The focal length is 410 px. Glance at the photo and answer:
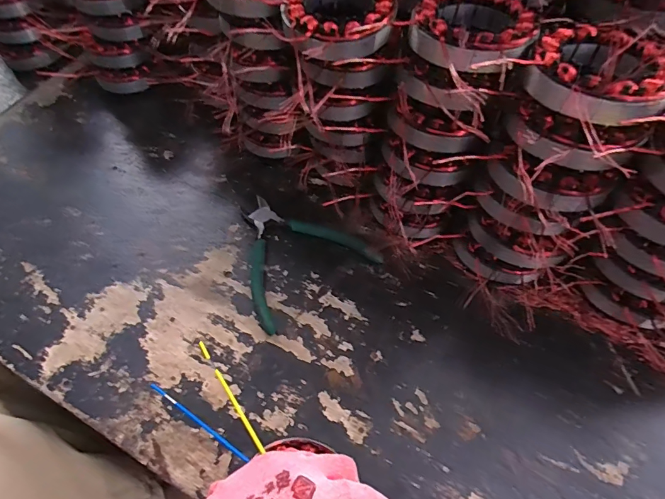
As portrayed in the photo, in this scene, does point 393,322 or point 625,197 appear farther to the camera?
point 393,322

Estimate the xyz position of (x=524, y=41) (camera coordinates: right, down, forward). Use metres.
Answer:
(0.129, -0.142, 0.296)

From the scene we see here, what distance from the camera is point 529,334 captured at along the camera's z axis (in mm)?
372

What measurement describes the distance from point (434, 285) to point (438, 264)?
0.025 metres

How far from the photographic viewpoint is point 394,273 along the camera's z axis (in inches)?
15.81

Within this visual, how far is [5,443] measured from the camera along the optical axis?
31.8 cm

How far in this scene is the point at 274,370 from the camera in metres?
0.340

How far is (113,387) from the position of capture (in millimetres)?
320

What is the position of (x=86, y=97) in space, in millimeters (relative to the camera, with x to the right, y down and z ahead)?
(-314, -193, 491)

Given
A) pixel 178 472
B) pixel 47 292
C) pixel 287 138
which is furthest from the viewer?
pixel 287 138

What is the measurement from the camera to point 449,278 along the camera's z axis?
0.406m

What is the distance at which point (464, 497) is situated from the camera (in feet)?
0.993

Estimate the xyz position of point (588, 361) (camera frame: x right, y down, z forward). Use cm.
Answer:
(21.1, 9.3, 36.6)

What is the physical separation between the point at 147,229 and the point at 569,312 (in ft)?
1.347

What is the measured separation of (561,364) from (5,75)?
0.753 m

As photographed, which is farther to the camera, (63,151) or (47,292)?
(63,151)

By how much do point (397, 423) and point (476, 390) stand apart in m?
0.072

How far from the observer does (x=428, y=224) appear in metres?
0.406

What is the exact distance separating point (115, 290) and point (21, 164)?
0.736 ft

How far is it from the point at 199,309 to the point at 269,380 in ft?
0.304

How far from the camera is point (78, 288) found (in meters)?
0.364

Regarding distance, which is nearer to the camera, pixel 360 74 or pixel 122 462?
pixel 360 74

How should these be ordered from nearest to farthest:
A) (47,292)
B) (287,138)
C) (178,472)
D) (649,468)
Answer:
(178,472) < (649,468) < (47,292) < (287,138)
